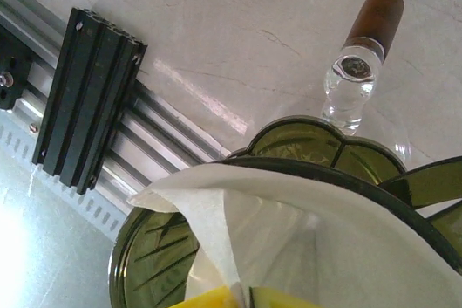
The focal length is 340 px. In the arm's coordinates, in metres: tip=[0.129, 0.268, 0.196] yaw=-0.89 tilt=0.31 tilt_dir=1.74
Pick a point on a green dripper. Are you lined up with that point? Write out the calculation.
Green dripper: at (315, 133)
Going straight down, the gripper lands at: (309, 147)
Gap right in the image ≈ 0.012 m
Gap up in the image ≈ 0.033 m
Image right, in the arm's axes = (cos(yaw), sin(yaw)) = (cos(-0.89), sin(-0.89)) = (0.629, -0.777)
Image up, in the arm's axes = (-sin(yaw), cos(yaw)) = (0.777, 0.629)
Move = gap right × image right + gap up × image up = 0.012 × (0.629, -0.777) + 0.033 × (0.777, 0.629) = (0.033, 0.011) m
Goal = tip + move = (0.129, 0.268) + (0.033, 0.011) = (0.162, 0.279) m
Distance to move = √(0.033² + 0.011²) = 0.035 m
Lined up (within 0.02 m)? 0.035 ≥ 0.02, so no
